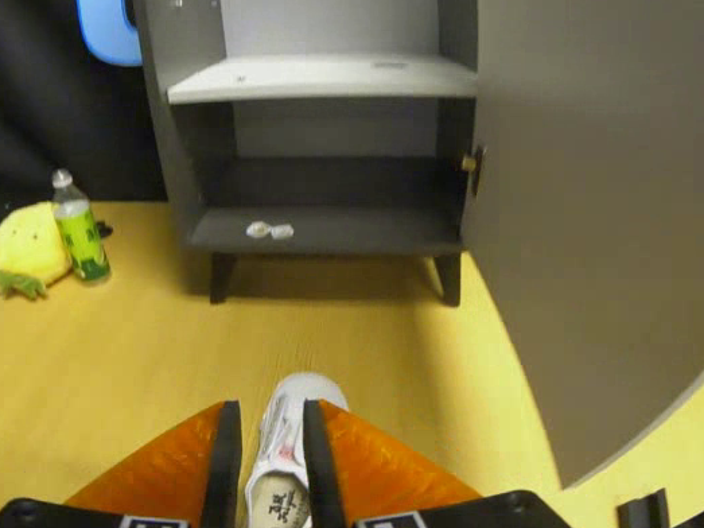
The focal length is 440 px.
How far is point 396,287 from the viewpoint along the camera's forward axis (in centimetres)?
62.1

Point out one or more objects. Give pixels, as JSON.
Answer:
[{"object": "white shoe", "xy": [283, 473]}]

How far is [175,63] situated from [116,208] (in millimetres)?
511

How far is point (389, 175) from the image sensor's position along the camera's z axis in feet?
2.161

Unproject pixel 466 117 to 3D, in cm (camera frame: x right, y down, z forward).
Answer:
(14.2, -19.2, 48.6)

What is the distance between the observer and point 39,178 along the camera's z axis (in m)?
0.784

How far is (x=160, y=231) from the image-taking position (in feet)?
2.424

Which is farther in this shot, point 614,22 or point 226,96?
point 226,96

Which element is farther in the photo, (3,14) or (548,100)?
(3,14)

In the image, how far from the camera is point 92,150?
76.8cm

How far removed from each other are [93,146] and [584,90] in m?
0.877

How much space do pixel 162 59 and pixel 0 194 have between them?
0.747m

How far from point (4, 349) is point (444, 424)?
0.595 m

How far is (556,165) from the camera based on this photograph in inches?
11.02

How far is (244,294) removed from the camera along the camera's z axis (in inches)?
23.89

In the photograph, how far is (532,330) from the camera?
325mm

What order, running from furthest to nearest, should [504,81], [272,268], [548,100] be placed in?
[272,268] > [504,81] > [548,100]

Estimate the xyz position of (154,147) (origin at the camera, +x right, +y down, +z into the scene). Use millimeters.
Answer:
(-390, -264, 785)
